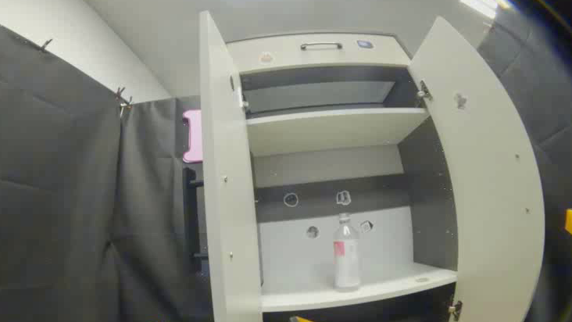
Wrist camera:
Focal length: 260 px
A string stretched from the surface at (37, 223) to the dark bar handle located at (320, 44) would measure 104.0cm.
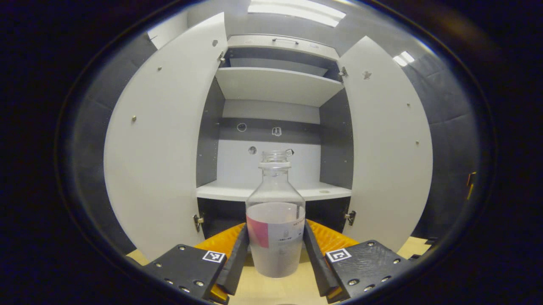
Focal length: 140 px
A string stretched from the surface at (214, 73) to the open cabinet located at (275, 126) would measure 39.7cm.
